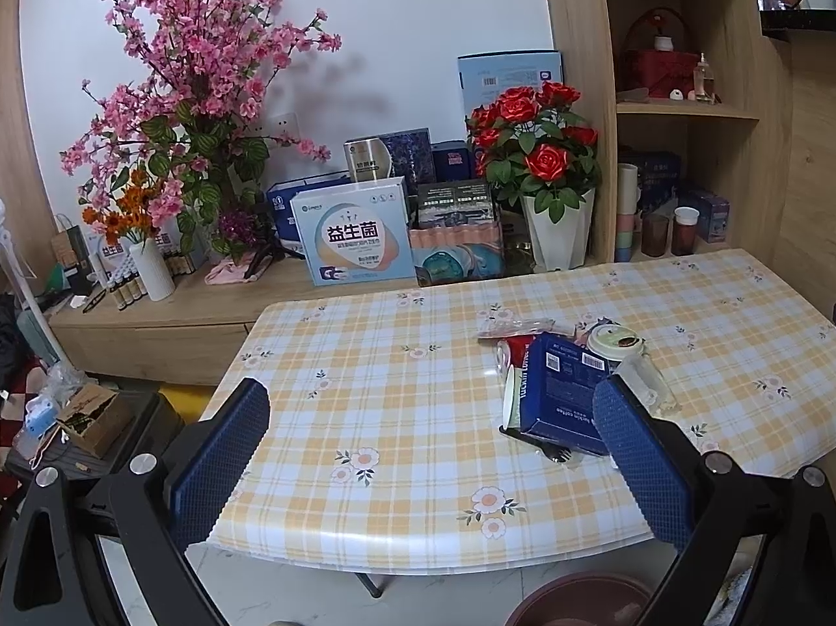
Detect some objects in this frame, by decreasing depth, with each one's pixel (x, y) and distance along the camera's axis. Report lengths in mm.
- white and blue box: [280, 195]; 1092 mm
- dark blue box: [452, 160]; 1023 mm
- white flower vase: [146, 256]; 1018 mm
- cardboard box: [483, 77]; 943 mm
- light blue box: [356, 232]; 933 mm
- white flower vase: [561, 246]; 857 mm
- red rose bouquet: [533, 143]; 710 mm
- round plastic container: [615, 342]; 533 mm
- dark blue box: [560, 379]; 465 mm

